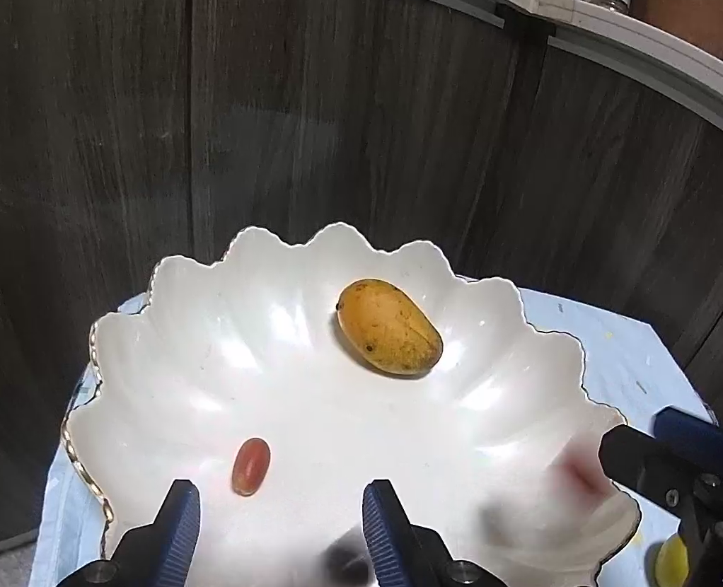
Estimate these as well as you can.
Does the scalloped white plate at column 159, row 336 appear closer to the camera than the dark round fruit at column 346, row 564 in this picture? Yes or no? No
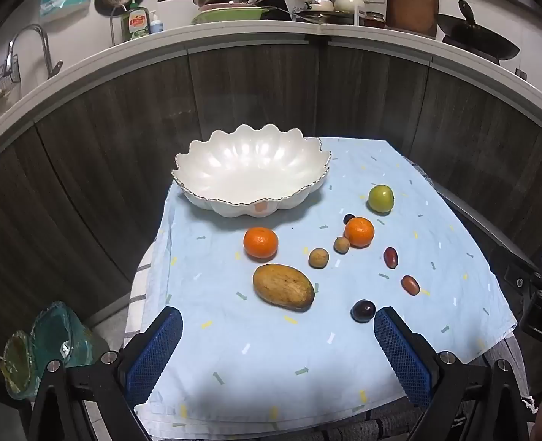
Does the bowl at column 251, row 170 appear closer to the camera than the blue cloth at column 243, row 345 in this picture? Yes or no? No
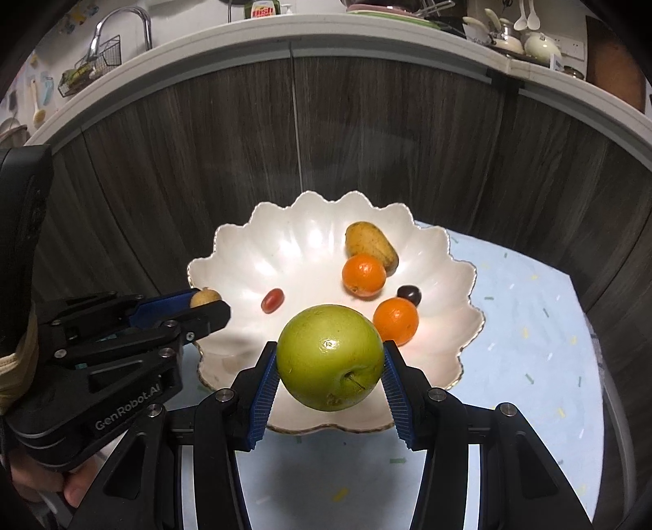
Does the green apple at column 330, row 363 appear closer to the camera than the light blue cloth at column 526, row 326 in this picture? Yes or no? Yes
